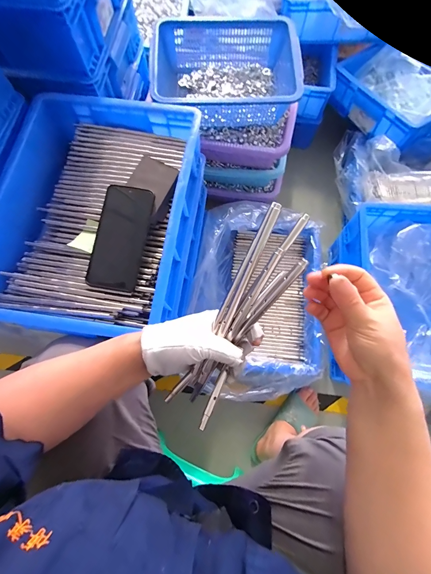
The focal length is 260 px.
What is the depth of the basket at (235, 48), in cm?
60.6
